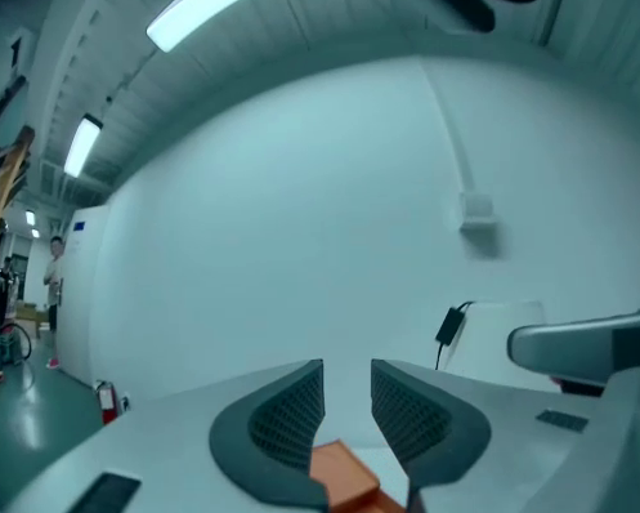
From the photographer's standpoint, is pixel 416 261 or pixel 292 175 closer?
pixel 416 261

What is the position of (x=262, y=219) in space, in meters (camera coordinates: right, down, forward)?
(-0.194, -0.122, 0.646)

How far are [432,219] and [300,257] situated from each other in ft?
1.211

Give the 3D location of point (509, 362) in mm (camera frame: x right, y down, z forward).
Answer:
(239, 137, 158)

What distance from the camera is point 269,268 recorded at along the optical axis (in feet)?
1.922

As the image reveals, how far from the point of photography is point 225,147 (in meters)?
0.864

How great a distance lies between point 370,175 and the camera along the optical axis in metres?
0.536

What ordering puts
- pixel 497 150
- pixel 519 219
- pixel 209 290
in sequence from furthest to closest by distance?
pixel 209 290 → pixel 497 150 → pixel 519 219

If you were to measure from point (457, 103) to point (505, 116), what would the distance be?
17.8cm

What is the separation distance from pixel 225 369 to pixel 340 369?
0.392 m

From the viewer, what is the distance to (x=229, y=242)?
2.227 feet

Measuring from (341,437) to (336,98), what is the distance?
3.771 feet

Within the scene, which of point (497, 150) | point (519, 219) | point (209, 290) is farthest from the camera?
point (209, 290)

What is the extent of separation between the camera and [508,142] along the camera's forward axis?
39.5 cm

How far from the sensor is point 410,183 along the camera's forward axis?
48.4cm

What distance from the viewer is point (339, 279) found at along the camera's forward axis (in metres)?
0.496

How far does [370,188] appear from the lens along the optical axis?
0.525 metres

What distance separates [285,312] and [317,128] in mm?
655

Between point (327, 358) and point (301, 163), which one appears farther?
point (301, 163)

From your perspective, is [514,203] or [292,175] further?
[292,175]

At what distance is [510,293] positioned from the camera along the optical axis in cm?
32.5

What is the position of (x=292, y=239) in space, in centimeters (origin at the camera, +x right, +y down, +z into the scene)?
(-8.1, -5.2, 58.0)

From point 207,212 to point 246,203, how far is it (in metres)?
0.220
